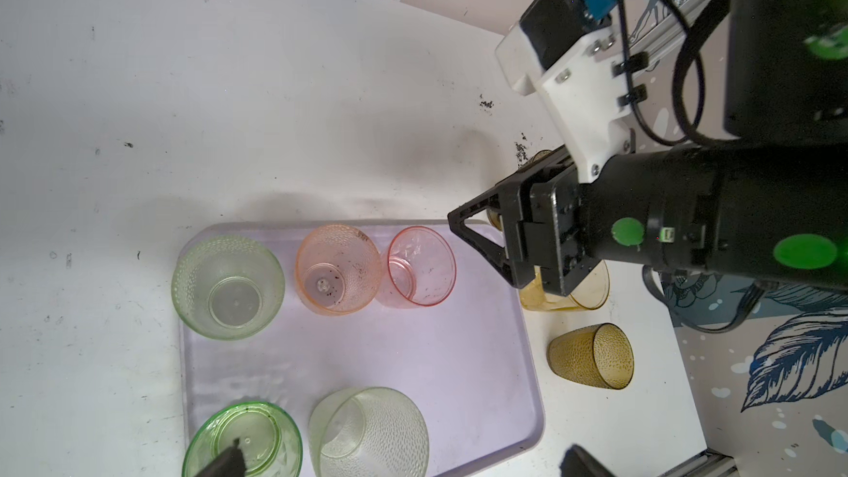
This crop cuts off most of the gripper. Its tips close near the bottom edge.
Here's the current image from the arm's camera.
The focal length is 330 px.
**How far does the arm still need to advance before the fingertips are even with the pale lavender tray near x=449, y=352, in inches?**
Roughly 9.7 inches.

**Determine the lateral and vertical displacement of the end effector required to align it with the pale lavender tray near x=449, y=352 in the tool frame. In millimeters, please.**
Right by 61 millimeters; down by 163 millimeters.

